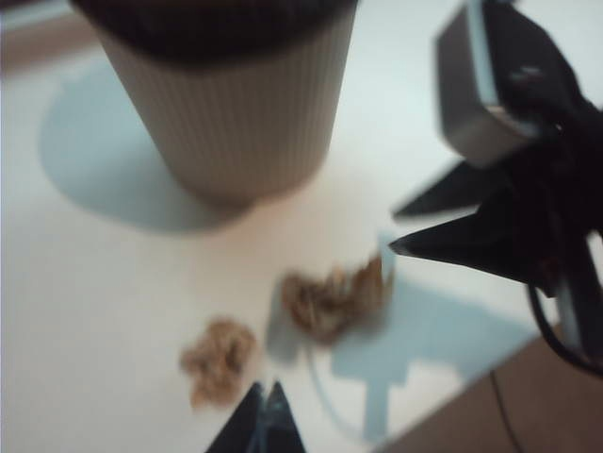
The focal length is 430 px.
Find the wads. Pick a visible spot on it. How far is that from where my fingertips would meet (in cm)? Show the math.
Where the fingertips would meet: pixel (267, 399), depth ~ 9.5 cm
Wads: pixel (219, 357), depth ~ 33.5 cm
Forward = object depth - fingertip depth = 33.5 - 9.5 = 24.0 cm
Right of the fingertips ~ -6.1 cm
Down from the fingertips ~ 6.3 cm
Straight-line distance = sqrt(forward**2 + right**2 + down**2) = sqrt(24.0**2 + (-6.1)**2 + 6.3**2) = 25.6 cm
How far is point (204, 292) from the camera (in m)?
0.400
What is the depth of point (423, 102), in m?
0.546
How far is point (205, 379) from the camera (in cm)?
34.6
